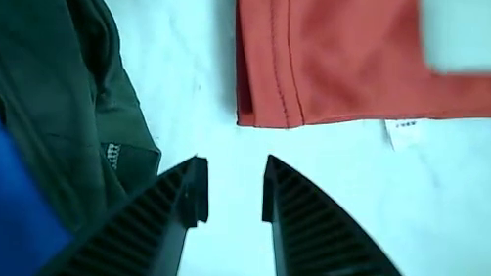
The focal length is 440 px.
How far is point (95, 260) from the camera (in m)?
0.09
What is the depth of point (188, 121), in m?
0.20
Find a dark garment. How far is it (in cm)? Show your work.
Pixel: (42, 28)
Endpoints: (4, 118), (119, 56)
Apparent span = √((119 − 4)² + (118 − 56)²) = 131 px
Physical span ≈ 4.6 cm
Depth = focal length × physical span / apparent span = 440 × 4.6 / 131 = 15.5 cm
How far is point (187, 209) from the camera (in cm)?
12.1
